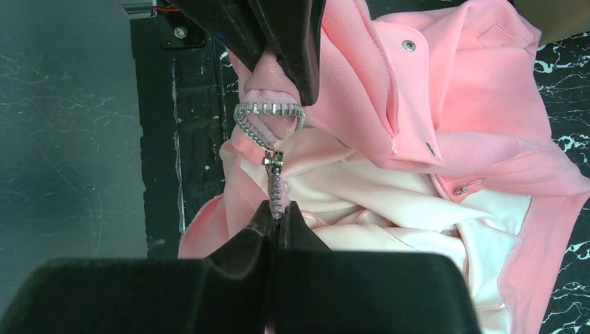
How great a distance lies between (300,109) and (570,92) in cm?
59.3

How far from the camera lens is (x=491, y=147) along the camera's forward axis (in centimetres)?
38.3

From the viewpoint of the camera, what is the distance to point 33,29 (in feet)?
1.506

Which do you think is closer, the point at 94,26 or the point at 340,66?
the point at 340,66

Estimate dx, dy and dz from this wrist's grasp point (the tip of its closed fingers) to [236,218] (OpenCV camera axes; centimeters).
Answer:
(-3.0, 1.3, 4.3)

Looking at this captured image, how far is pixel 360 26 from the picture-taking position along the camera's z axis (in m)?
0.143

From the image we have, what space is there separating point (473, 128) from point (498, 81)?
0.225 ft

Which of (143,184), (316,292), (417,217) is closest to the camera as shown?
(316,292)

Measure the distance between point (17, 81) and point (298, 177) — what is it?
0.448 metres

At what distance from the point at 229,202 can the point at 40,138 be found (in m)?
0.415

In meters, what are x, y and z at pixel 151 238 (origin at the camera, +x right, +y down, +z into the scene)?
(-0.207, 0.098, 0.431)

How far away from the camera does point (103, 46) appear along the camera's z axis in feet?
1.507

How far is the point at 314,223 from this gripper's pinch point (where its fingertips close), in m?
0.269

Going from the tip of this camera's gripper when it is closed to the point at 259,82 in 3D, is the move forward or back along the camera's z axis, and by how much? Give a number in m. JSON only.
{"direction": "back", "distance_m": 0.056}

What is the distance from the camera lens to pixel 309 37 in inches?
3.48

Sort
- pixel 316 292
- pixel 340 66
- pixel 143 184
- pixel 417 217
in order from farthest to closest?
pixel 143 184 → pixel 417 217 → pixel 340 66 → pixel 316 292

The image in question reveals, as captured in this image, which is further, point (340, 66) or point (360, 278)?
point (340, 66)

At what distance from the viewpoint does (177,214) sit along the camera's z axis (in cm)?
43.6

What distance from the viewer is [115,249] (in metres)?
0.428

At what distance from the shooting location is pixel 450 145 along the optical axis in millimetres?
381

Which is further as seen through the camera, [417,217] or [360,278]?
[417,217]

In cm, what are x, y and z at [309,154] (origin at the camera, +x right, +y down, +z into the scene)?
(1.9, -2.1, 42.1)

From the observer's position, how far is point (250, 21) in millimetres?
81

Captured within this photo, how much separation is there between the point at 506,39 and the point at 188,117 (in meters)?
0.458

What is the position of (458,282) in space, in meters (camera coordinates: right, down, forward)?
(0.018, 0.012, 0.033)

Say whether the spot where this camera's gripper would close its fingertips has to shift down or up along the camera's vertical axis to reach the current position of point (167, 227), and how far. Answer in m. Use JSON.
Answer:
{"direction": "down", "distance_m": 0.065}

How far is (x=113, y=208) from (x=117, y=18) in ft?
0.964
